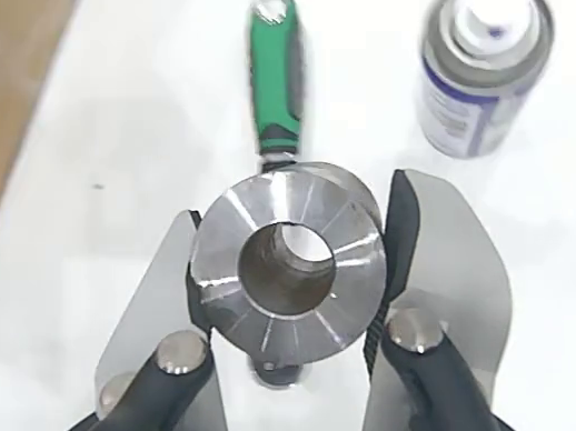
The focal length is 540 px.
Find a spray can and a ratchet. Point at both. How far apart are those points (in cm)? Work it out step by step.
Spray can: at (479, 73), depth ≈ 17.8 cm
Ratchet: at (275, 73), depth ≈ 27.0 cm
Gap in the image plane ≈ 7.8 cm
Depth gap = 27.0 - 17.8 = 9.2 cm
Distance = √(gap in the image plane² + depth gap²) = √(7.8² + 9.2²) = 12.1 cm
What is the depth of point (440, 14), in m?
0.180
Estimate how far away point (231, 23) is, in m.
0.305
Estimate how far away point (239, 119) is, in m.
0.299
